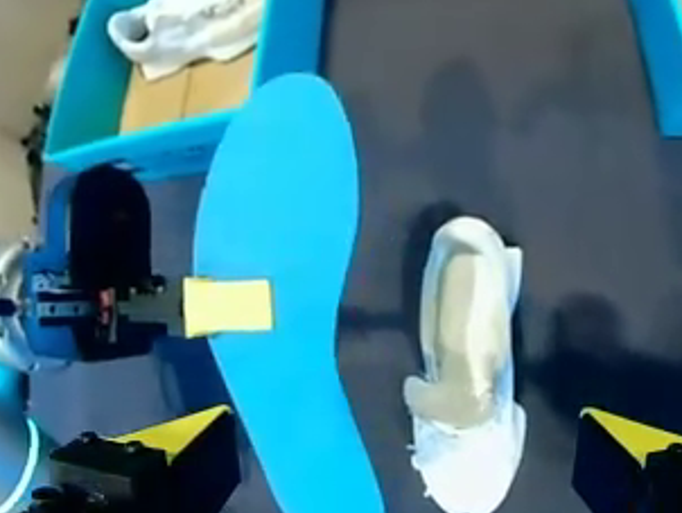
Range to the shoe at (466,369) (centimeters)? 37.4 cm
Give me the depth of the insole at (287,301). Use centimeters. 21.2 cm
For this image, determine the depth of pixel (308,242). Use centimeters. 21.3 cm
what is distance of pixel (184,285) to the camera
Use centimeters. 21.0 cm
